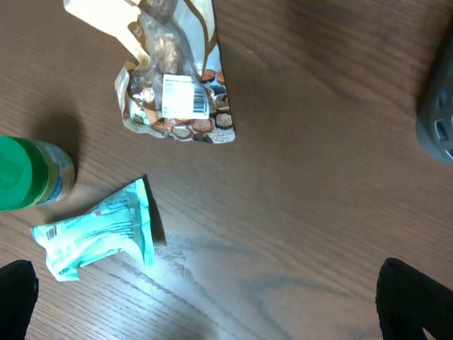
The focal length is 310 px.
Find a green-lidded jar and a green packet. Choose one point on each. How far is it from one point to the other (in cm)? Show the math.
Green-lidded jar: pixel (19, 169), depth ~ 25.7 cm
Green packet: pixel (90, 236), depth ~ 28.7 cm
Offset across the image ~ 8.1 cm
Depth offset = 28.7 - 25.7 = 3.0 cm
Total distance = sqrt(offset across the image**2 + depth offset**2) = sqrt(8.1**2 + 3.0**2) = 8.6 cm
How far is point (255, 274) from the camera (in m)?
0.32
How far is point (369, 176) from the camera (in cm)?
30.6
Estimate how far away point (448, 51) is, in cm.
29.2
